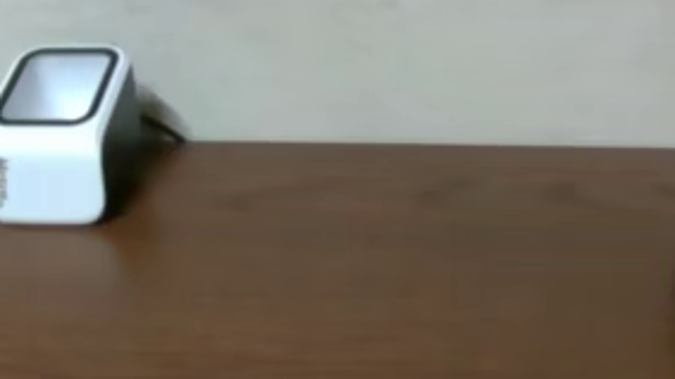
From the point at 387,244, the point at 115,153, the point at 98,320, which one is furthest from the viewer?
the point at 115,153

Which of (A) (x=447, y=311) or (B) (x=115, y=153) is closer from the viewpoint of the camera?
(A) (x=447, y=311)

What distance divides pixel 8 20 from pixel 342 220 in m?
0.314

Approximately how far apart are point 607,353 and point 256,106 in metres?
0.342

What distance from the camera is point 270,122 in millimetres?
619

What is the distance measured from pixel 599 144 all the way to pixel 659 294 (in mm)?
201

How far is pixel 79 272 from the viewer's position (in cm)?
45.8

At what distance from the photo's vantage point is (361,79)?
59.7 centimetres

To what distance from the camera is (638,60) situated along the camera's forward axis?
56.8cm

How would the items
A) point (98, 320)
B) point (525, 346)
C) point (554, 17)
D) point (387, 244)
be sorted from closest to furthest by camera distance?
point (525, 346)
point (98, 320)
point (387, 244)
point (554, 17)

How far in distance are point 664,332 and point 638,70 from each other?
0.247 m

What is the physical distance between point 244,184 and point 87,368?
21.0 cm

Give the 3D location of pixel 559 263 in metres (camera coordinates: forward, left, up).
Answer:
(0.452, -0.130, -0.044)

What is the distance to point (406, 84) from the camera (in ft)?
1.949

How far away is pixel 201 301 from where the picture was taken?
426mm

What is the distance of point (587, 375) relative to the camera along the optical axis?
36.3cm

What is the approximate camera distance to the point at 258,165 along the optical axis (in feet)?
1.921

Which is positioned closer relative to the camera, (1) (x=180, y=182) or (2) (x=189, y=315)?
(2) (x=189, y=315)

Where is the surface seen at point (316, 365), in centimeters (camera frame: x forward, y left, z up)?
(37.4, 1.0, -8.7)

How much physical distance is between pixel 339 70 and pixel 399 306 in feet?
0.773

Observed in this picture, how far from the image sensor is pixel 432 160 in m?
0.585

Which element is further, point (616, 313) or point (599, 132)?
point (599, 132)

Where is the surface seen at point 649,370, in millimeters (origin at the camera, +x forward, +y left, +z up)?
(363, -150, -87)
